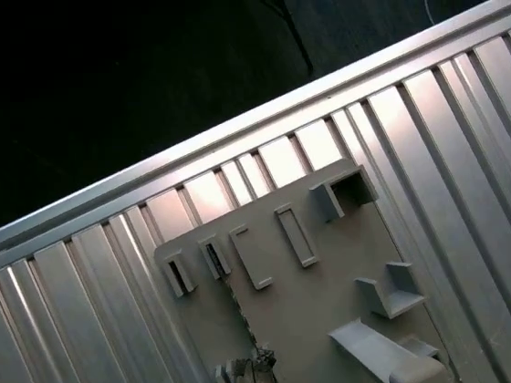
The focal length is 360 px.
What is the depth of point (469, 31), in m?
0.359
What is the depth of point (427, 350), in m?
0.301
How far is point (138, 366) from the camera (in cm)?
33.8
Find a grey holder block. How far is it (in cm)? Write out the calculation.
Position in the image: (388, 303)
Endpoints: (368, 301), (412, 280)
Apparent span = sqrt((412 - 368)^2 + (301 - 280)^2) = 49 px
True span ≈ 4.1 cm
Distance = focal length * true span / apparent span = 360 * 4.1 / 49 = 30.1 cm
